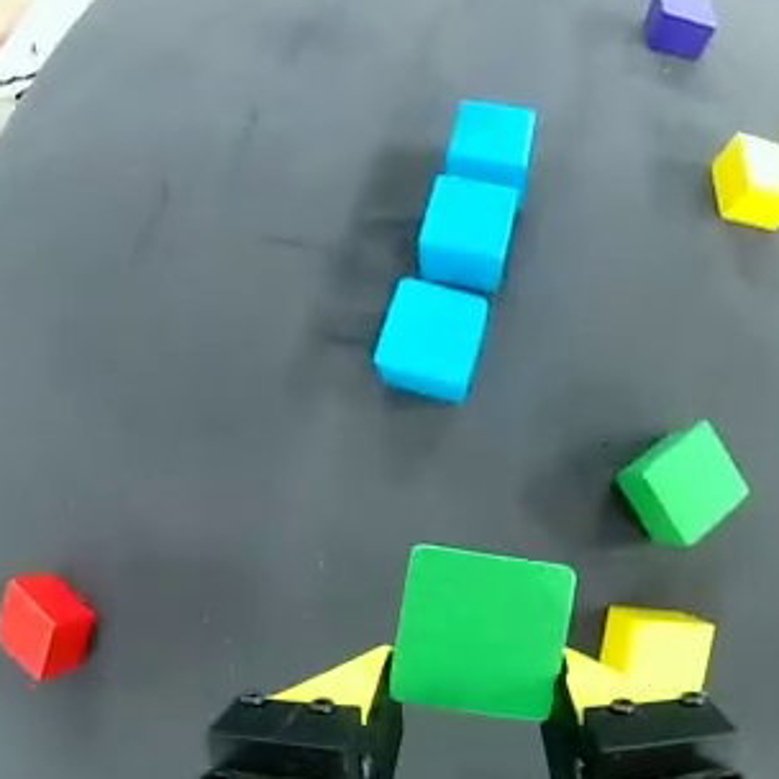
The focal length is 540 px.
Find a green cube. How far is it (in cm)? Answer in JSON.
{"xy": [485, 631], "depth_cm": 10.0}
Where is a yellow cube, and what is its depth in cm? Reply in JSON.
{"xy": [657, 649], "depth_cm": 15.9}
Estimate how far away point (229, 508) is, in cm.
18.8
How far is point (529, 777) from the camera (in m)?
0.180
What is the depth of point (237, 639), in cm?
18.2
